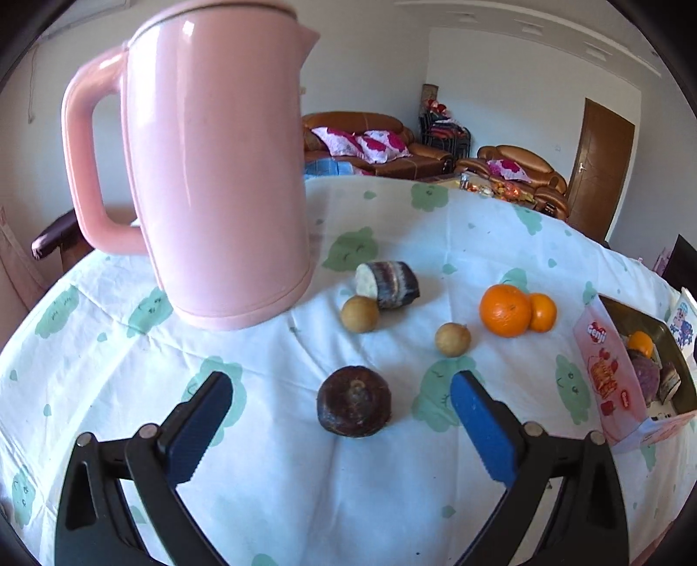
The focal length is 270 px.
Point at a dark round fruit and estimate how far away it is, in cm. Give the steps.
Pixel: (354, 402)
Endpoints: (316, 402), (391, 402)
Apparent span = 391 − 316 = 75 px
Actual span ≈ 3.9 cm
Distance from the camera = focal length × actual span ÷ apparent span = 270 × 3.9 ÷ 75 = 14.0 cm
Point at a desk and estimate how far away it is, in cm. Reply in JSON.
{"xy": [270, 436], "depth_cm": 12.9}
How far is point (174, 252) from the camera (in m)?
0.15
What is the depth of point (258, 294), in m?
0.18
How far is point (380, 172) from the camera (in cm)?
207.3
